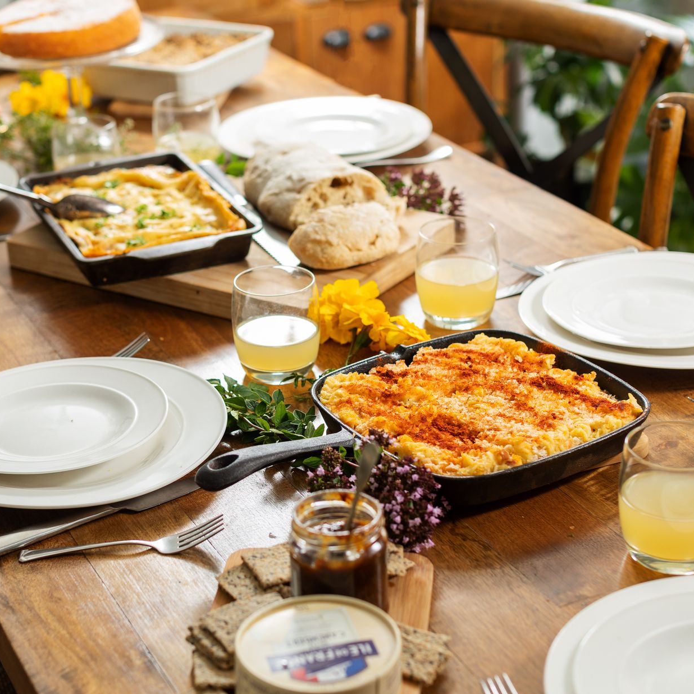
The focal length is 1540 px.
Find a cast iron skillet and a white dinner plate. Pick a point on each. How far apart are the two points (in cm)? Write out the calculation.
Cast iron skillet: at (451, 485), depth ≈ 123.4 cm
White dinner plate: at (102, 477), depth ≈ 130.5 cm
Gap in the image plane ≈ 28.6 cm
Depth gap = 130.5 - 123.4 = 7.1 cm
Straight-line distance = √(gap in the image plane² + depth gap²) = √(28.6² + 7.1²) = 29.5 cm
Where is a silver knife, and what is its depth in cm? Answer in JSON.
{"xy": [82, 519], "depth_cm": 127.1}
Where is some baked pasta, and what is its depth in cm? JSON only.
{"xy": [477, 405], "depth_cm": 132.0}
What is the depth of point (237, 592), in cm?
115.6
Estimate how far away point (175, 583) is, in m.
1.205
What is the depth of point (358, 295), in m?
1.487
